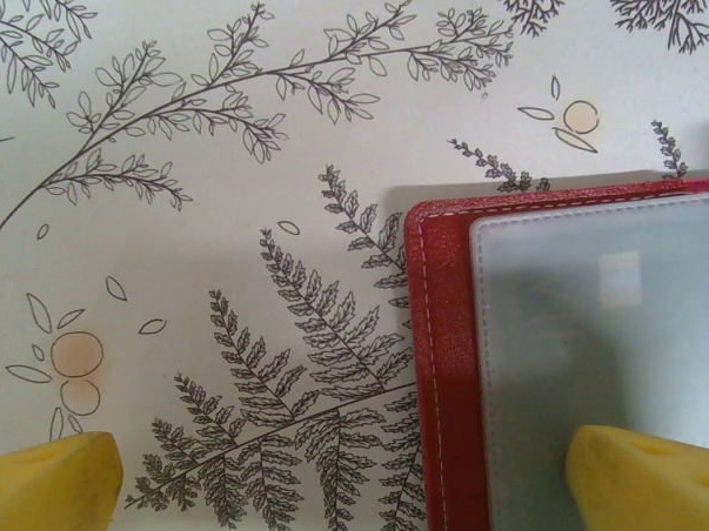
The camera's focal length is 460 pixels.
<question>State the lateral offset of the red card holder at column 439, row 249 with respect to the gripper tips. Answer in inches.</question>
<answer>Right by 0.7 in</answer>
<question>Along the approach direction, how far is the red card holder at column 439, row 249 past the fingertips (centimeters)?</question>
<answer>About 1.7 cm</answer>
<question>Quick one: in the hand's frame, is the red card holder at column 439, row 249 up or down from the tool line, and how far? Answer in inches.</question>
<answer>Up by 1.5 in</answer>
